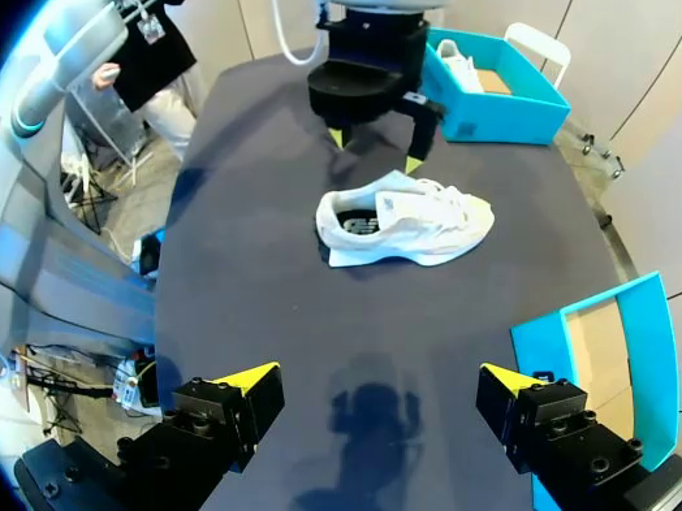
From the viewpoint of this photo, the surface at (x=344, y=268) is 44.4 centimeters away.
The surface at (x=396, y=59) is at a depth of 16.4 centimeters.
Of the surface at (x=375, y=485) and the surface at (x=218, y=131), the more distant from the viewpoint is the surface at (x=218, y=131).
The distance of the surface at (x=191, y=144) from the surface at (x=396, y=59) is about 66.1 centimeters.
